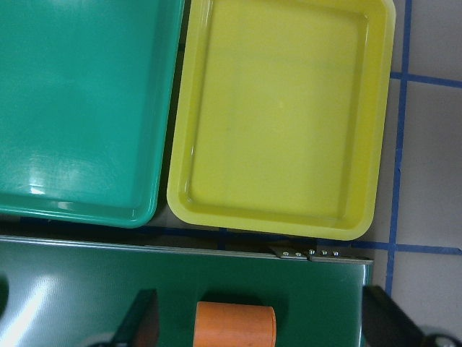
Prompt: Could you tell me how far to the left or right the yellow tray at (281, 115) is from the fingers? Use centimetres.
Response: Best guess: 5.3 cm right.

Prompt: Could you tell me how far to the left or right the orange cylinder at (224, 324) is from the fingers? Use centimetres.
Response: Best guess: 2.1 cm left.

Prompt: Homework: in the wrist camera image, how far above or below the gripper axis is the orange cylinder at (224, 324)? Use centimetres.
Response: Offset is 11.9 cm down.

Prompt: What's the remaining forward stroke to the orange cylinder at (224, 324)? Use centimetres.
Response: 17.5 cm forward.

